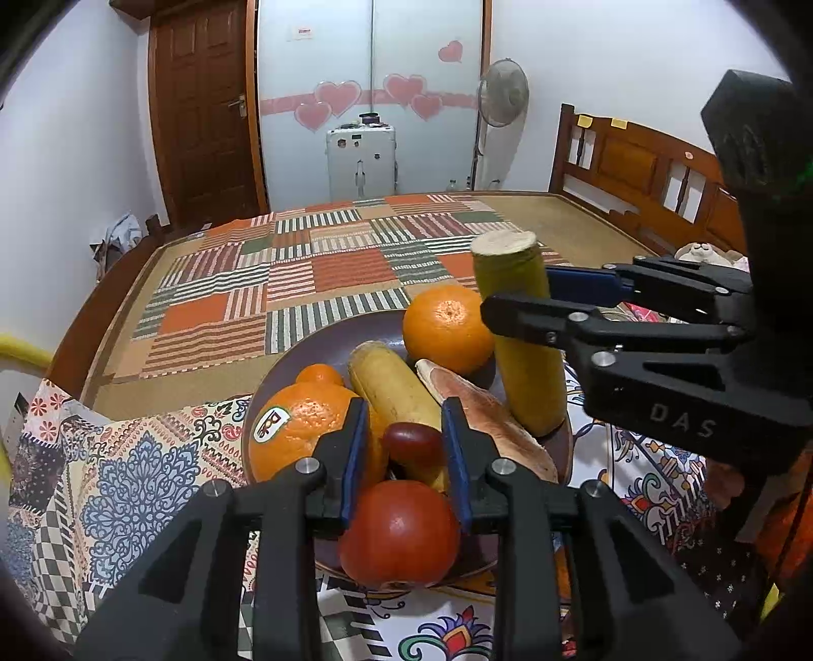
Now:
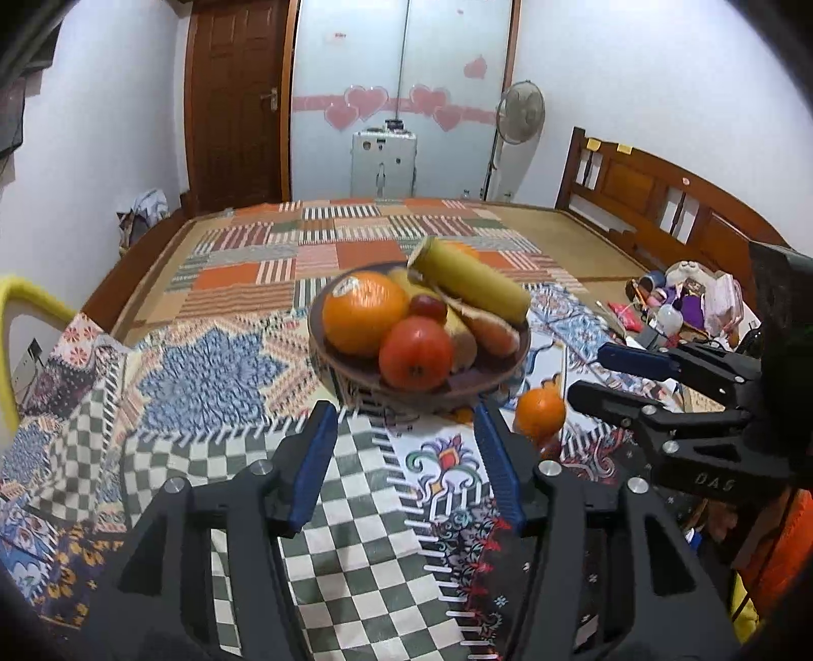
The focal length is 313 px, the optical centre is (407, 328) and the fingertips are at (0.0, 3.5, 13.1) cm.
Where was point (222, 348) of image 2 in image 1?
[155, 469]
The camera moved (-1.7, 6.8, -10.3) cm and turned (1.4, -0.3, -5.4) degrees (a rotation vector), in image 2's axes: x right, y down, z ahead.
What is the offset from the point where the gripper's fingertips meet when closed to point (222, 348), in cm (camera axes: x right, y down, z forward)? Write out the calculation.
Match in image 1: (155, 469)
Lens distortion: too large to triangulate
Depth ≈ 25.2 cm
Right of the camera ≈ -17.0 cm
Down from the camera ≈ 1.9 cm
Offset = (right, down, depth) - fingertips = (-17.0, 1.9, 25.2) - (0.0, 3.5, 13.1) = (-17.0, -1.6, 12.1) cm
Would closing now pinch that exact spot? no
